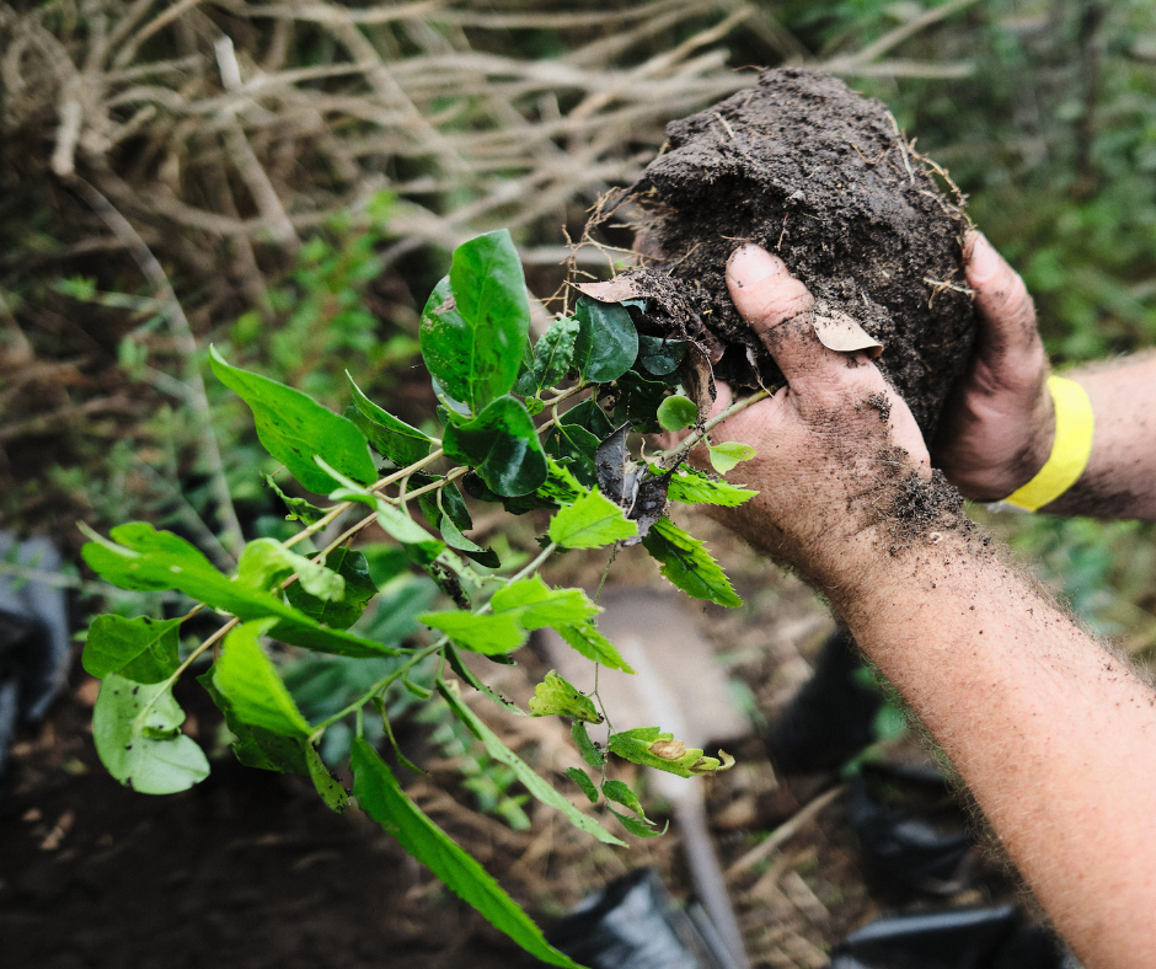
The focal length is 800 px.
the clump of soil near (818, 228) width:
152 mm
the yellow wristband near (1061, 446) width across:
23 mm
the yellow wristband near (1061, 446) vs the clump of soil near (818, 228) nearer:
The clump of soil
